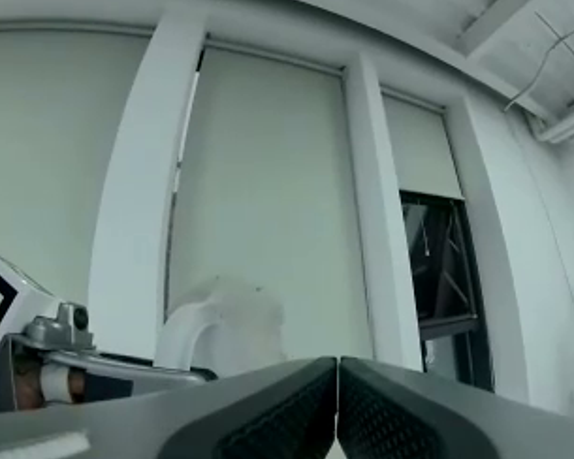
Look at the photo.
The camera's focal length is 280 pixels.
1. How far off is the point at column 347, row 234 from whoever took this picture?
Approx. 1.25 m
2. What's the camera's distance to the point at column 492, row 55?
Approx. 1.59 m
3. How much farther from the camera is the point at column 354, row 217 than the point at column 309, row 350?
Approx. 0.25 m
